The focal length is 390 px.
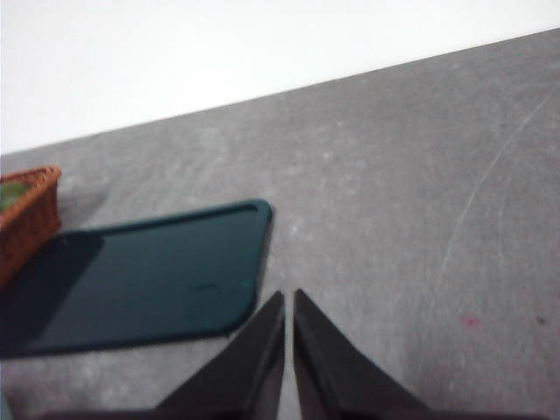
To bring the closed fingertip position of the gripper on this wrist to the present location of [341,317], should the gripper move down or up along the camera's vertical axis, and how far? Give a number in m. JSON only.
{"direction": "down", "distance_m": 0.043}

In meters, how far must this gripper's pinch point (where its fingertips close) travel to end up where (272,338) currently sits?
0.03

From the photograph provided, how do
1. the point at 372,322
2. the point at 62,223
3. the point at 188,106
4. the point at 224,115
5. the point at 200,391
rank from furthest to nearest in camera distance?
the point at 188,106 > the point at 224,115 > the point at 62,223 > the point at 372,322 > the point at 200,391

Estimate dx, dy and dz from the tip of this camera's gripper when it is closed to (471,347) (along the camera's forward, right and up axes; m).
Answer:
(0.099, 0.102, -0.048)

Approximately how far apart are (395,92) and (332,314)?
39.6 centimetres

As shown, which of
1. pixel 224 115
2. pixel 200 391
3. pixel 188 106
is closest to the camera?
pixel 200 391

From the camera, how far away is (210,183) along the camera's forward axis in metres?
0.48

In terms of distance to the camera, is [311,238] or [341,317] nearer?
[341,317]

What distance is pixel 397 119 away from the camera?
1.605 feet

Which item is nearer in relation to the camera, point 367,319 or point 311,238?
point 367,319

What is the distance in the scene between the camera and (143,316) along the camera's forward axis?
30.9cm

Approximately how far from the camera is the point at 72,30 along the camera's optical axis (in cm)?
67.4

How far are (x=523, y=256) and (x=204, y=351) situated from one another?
0.22m

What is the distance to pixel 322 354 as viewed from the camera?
8.3 centimetres

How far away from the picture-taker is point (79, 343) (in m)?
0.30

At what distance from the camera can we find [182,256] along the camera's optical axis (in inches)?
14.25

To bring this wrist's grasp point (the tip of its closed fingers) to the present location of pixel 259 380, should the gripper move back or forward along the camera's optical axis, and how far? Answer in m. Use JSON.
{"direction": "back", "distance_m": 0.046}

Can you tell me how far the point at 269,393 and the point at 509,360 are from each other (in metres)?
0.17

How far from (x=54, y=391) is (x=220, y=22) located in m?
0.57

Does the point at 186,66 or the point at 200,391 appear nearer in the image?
the point at 200,391

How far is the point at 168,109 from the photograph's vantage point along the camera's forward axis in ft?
2.42

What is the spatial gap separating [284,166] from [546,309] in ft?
0.99

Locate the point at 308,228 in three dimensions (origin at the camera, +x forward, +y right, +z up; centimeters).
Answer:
(35.4, 1.9, -1.8)

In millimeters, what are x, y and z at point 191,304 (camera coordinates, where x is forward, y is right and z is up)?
(306, -74, -74)

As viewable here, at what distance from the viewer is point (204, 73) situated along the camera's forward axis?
2.273ft

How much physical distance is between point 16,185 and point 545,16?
2.498 ft

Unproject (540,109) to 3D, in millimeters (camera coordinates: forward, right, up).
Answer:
(416, 266, 104)
